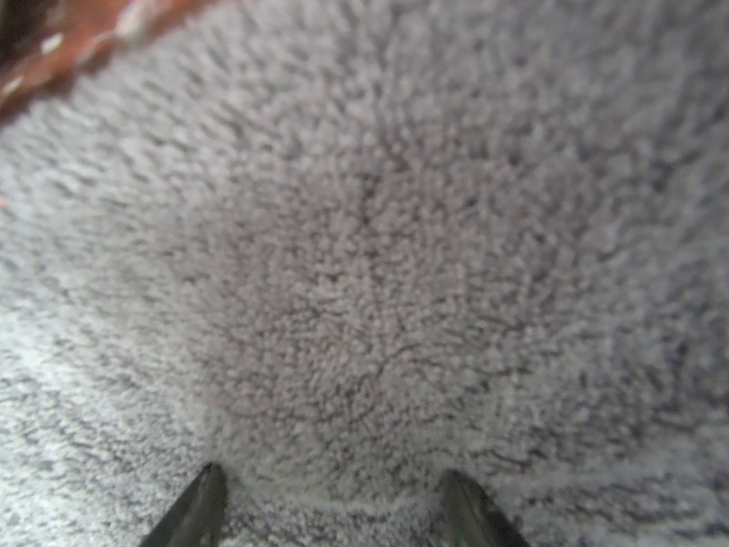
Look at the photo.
[request] What is the depth value of the spot at pixel 466,438, in millimetres? Just the number.
[reply] 88
[request] I need to know: is the spot at pixel 44,348 over 200 mm from the camera? True or false?
[reply] False.
[request] What's the distance between the spot at pixel 466,438 and the spot at pixel 713,530, in millimetres? Just the number.
[reply] 55
[request] What's the z-distance of the spot at pixel 363,271 from the camera, in millimetres? Just the number.
[reply] 78
[request] How long would a straight line from the spot at pixel 70,304 to the spot at pixel 44,348 be, in millimetres? Just the number.
[reply] 16
[request] From the spot at pixel 363,271, how far is the spot at pixel 726,518, in millimetres? Just the number.
[reply] 93
